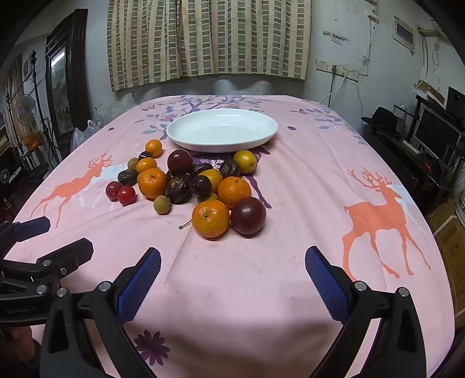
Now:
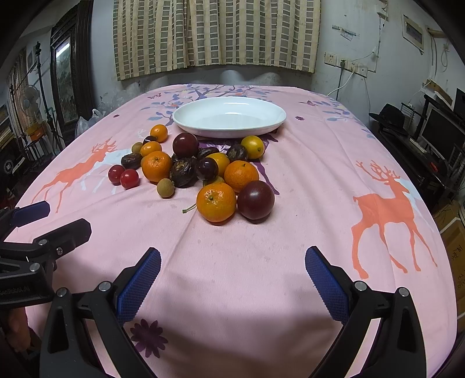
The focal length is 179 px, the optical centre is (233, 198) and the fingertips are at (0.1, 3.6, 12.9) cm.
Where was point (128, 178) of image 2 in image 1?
[126, 195]
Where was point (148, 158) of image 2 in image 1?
[144, 176]
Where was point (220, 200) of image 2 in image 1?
[214, 217]
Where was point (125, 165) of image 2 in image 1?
[121, 181]
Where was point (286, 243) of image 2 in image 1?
[278, 256]
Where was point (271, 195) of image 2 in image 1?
[263, 210]
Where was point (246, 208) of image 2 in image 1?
[238, 223]
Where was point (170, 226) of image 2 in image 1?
[167, 242]
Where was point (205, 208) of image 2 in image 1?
[200, 225]
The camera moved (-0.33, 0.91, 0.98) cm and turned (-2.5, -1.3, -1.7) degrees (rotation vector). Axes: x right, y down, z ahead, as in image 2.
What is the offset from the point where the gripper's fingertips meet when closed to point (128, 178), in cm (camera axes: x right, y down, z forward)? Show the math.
Same point in image 1: (126, 195)
Lens distortion: too large to triangulate
Depth by eye ≈ 22.5 cm
Right of the camera ≈ -15.0 cm
Down from the camera ≈ -2.8 cm
Offset = (right, down, depth) - fingertips = (-15.0, -2.8, 22.5) - (0.1, 3.6, 12.9) = (-15.1, -6.4, 9.6) cm
Is that point where the fingertips would close? no
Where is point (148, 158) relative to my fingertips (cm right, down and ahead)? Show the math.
Same point in image 1: (144, 176)
Lens distortion: too large to triangulate
Depth by eye ≈ 22.7 cm
Right of the camera ≈ -12.0 cm
Down from the camera ≈ -5.5 cm
Offset = (right, down, depth) - fingertips = (-12.0, -5.5, 22.7) - (0.1, 3.6, 12.9) = (-12.1, -9.1, 9.8) cm
Is that point where the fingertips would close? no
